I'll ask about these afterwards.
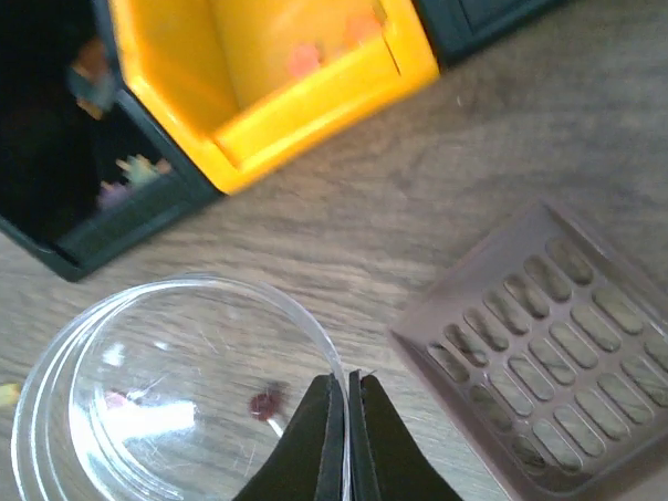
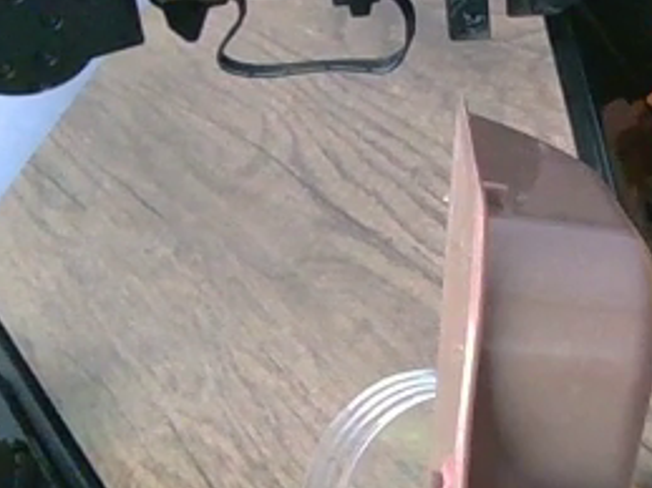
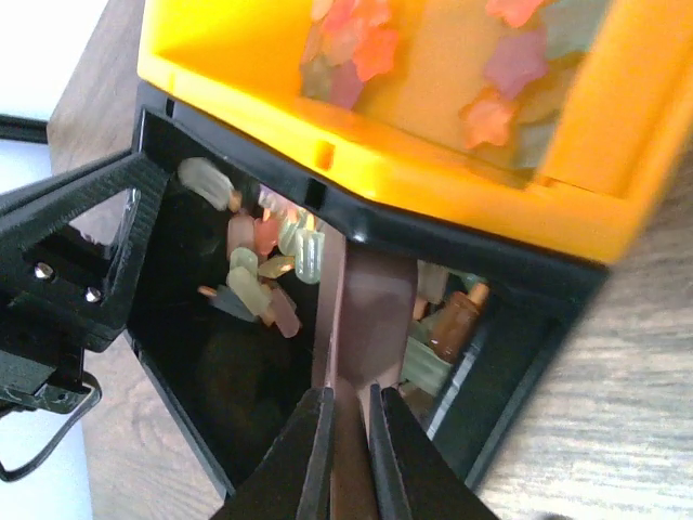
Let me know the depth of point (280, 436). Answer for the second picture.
0.44 metres

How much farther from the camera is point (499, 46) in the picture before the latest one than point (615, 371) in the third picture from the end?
0.31 metres

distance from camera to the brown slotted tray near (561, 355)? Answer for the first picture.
0.17 metres

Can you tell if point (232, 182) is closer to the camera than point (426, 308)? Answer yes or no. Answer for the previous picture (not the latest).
No

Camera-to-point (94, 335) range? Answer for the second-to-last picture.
0.58 metres

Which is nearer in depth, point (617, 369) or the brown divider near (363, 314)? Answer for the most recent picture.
The brown divider near (363, 314)

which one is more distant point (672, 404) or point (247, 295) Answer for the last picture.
Point (247, 295)

